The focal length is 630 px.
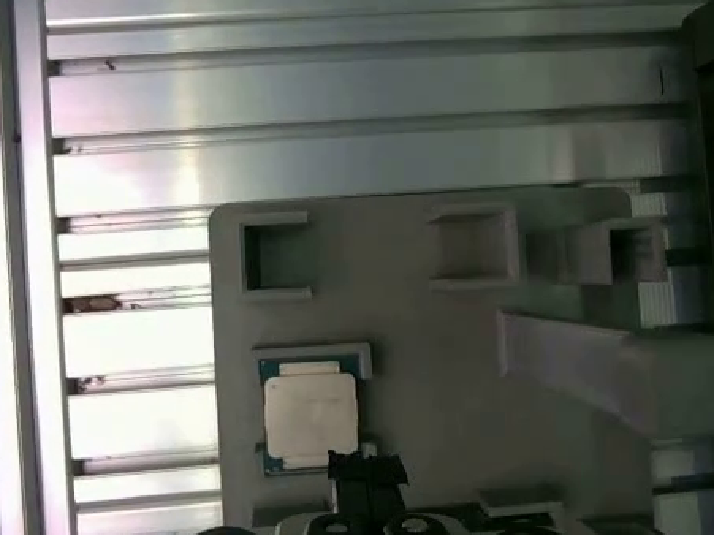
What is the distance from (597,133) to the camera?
334mm

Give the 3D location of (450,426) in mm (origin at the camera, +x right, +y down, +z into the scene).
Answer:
(46, 79, 318)

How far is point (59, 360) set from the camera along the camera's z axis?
0.991ft

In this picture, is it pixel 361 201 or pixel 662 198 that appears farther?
pixel 662 198

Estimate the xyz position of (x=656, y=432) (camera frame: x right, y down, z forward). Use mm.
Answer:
(86, 47, 185)

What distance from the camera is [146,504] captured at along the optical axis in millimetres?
308

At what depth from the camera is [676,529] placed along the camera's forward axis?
0.340 m

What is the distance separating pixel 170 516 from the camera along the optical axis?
30.9 cm

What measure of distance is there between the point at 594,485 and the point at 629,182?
158 mm

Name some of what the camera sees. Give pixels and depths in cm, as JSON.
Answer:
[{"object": "ribbed aluminium table", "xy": [360, 45], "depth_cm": 32.1}]

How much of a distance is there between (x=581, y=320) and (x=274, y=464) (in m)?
0.171

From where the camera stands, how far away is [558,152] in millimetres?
331

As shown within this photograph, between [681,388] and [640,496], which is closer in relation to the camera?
[681,388]

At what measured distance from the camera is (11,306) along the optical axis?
0.299m

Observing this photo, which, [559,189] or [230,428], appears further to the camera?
[559,189]

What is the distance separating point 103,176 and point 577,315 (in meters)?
0.250

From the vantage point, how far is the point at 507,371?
0.319 m

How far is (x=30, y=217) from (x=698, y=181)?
34.4cm
